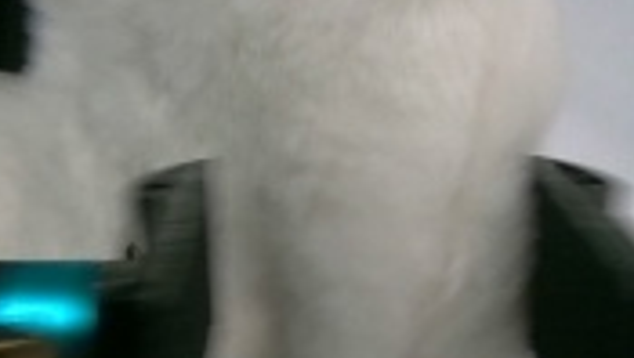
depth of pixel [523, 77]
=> around 10.6 cm
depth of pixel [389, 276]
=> around 9.8 cm
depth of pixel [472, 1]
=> around 10.6 cm
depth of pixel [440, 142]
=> around 10.0 cm
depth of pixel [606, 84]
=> around 24.6 cm
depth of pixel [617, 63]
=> around 25.4 cm
